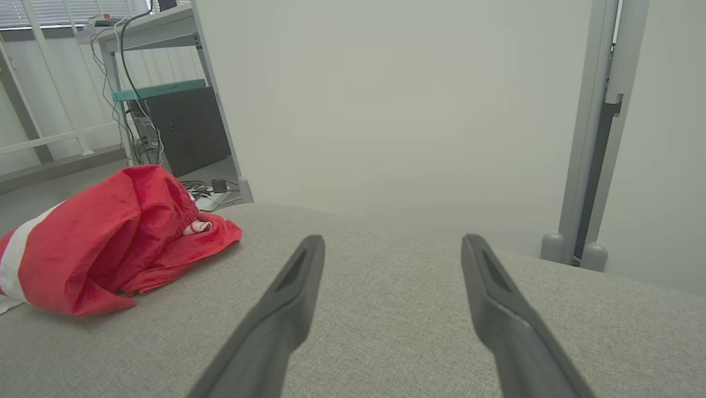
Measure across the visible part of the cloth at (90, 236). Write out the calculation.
Physical size ~ 12.6 cm
Opposite edges: (69, 198), (128, 307)
Size in pixels = sqrt((128 - 69)**2 + (307 - 198)**2) = 124 px
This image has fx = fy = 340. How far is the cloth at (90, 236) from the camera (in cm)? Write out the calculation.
Distance from the camera = focal length * physical size / size in pixels = 340 * 12.6 / 124 = 34.5 cm
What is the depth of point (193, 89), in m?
2.090
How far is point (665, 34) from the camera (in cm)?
45.3
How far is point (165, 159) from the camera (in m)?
1.997
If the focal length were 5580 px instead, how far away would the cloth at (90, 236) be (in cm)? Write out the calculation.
Distance from the camera = focal length * physical size / size in pixels = 5580 * 12.6 / 124 = 567.0 cm
